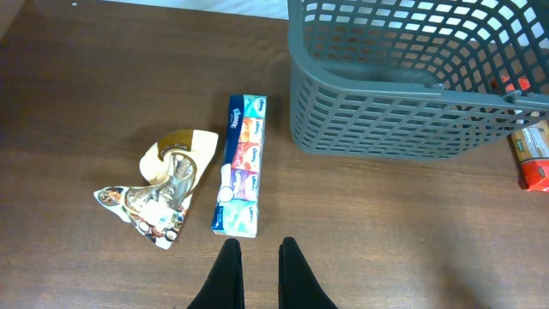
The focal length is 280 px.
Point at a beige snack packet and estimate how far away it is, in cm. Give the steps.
Pixel: (151, 206)
Endpoints: (130, 222), (197, 130)
Apparent span = √((197 − 130)² + (222 − 130)²) = 114 px
Real span ≈ 19.0 cm
Distance = focal length × real span / apparent span = 280 × 19.0 / 114 = 46.7 cm
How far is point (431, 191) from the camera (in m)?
0.569
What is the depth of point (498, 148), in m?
0.632
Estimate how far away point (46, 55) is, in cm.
60.6
